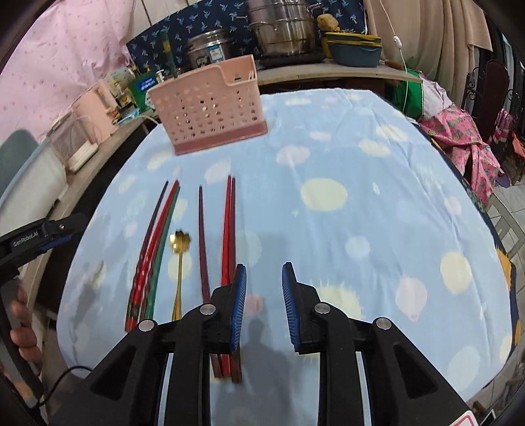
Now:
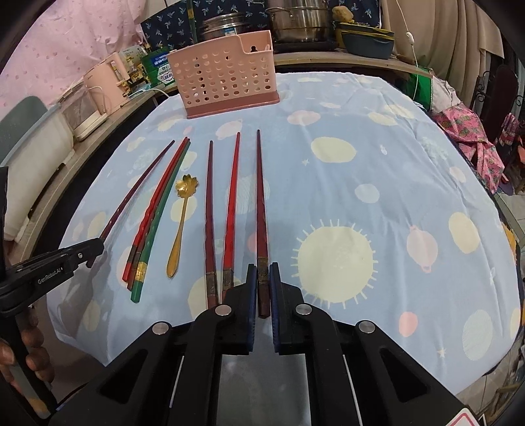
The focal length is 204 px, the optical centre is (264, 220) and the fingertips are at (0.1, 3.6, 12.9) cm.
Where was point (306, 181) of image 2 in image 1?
[296, 237]
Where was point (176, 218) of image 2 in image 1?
[173, 277]
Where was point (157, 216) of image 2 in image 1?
[155, 274]
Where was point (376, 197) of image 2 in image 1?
[367, 252]
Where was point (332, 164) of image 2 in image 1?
[322, 214]
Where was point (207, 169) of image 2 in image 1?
[199, 222]
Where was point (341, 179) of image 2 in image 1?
[332, 232]
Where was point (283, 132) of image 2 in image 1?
[272, 176]
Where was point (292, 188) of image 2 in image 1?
[283, 247]
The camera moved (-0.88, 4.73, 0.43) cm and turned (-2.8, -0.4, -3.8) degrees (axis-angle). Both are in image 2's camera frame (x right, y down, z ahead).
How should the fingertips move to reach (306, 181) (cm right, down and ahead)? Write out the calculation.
Match in image 1: (296, 237)
Lens distortion: small
With the camera's turn undone = (296, 237) rotated by (2.8, 0.4, 3.8) degrees = (296, 229)
Shift in y = 229 - 181 = 48 px
Pixels from centre = 229 - 220 = 9 px
Depth = (focal length * move down - pixels from centre * move ahead) / shift = (204 * 4.73 - 9 * 0.43) / 48 = (964.92 - 3.87) / 48 = 961.05 / 48 = 20.0 cm
Right of the camera ≈ 4.3 cm
Down from the camera ≈ -3.9 cm
Offset = (right, down, depth) - fingertips = (4.3, -3.9, 20.0) - (0.1, 3.6, 12.9) = (4.2, -7.5, 7.1) cm
Would closing now pinch that exact spot? no
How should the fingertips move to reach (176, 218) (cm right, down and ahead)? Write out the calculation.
Match in image 1: (173, 277)
Lens distortion: too large to triangulate
Depth by eye ≈ 19.8 cm
Right of the camera ≈ -9.1 cm
Down from the camera ≈ -0.2 cm
Offset = (right, down, depth) - fingertips = (-9.1, -0.2, 19.8) - (0.1, 3.6, 12.9) = (-9.2, -3.8, 6.9) cm
Would closing now pinch that exact spot? no
